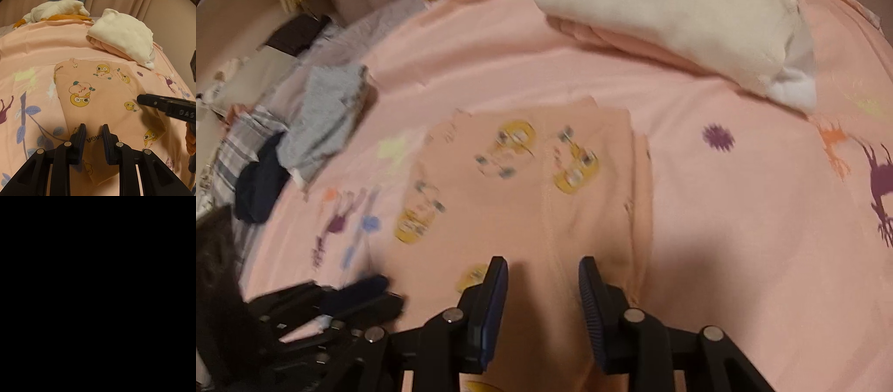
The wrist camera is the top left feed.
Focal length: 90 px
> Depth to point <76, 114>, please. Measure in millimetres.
Roughly 131 mm from the viewpoint.
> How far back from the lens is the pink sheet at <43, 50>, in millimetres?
Somewhere near 254 mm.
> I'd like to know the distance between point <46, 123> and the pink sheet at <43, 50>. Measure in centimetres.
About 27.0 cm apart.
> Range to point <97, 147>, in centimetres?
10.5 cm from the camera.
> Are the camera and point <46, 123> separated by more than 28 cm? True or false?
False.
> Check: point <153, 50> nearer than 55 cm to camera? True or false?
True.
